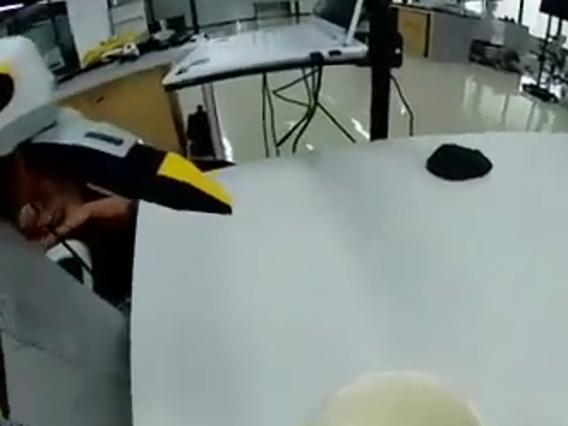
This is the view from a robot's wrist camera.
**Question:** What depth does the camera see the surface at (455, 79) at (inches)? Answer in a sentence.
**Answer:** It's about 141.9 inches away.

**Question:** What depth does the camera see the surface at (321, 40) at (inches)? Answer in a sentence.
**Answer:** It's about 19.7 inches away.

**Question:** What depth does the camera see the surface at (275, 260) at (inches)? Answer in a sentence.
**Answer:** It's about 14.0 inches away.

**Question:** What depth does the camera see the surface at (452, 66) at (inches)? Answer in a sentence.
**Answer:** It's about 165.5 inches away.

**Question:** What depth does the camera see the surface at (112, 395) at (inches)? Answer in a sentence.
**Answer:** It's about 9.7 inches away.

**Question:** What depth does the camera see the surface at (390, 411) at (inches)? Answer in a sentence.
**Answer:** It's about 4.4 inches away.

